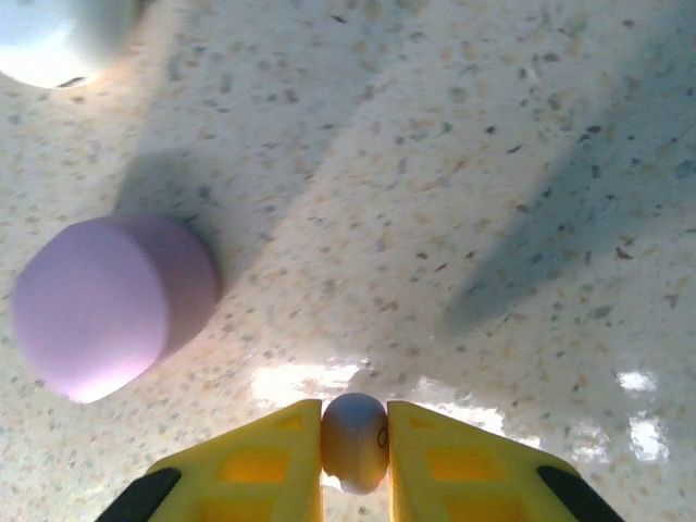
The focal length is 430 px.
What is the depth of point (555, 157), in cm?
8.4
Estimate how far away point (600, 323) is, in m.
0.089
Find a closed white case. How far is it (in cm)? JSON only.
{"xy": [49, 38], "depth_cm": 9.5}
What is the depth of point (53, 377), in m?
0.115
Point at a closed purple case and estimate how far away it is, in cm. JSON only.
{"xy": [109, 305], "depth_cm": 9.9}
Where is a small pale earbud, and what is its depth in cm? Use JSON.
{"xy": [355, 440], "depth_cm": 8.4}
